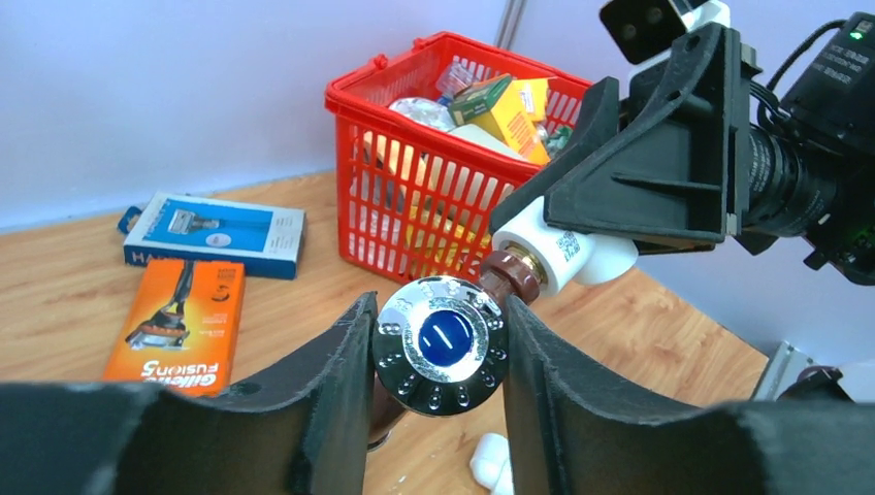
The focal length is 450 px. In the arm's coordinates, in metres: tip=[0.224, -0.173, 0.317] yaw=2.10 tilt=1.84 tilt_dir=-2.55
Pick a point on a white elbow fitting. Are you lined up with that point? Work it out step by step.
White elbow fitting: at (590, 258)
Spot straight below the gripper: below the picture
Gap right in the picture ≈ 0.069 m
Gap up in the picture ≈ 0.050 m
Picture right, in the arm's axes = (cos(yaw), sin(yaw)) = (cos(2.10), sin(2.10)) = (-0.505, 0.863)
Picture up, in the arm's axes = (-sin(yaw), cos(yaw)) = (-0.863, -0.505)
Move = gap right × picture right + gap up × picture up = 0.069 × (-0.505, 0.863) + 0.050 × (-0.863, -0.505) = (-0.078, 0.034) m
Goal = tip + move = (0.224, -0.173) + (-0.078, 0.034) = (0.146, -0.139) m
Length of the move = √((-0.078)² + 0.034²) = 0.085 m
Lined up (within 0.02 m)? 0.085 ≥ 0.02, so no
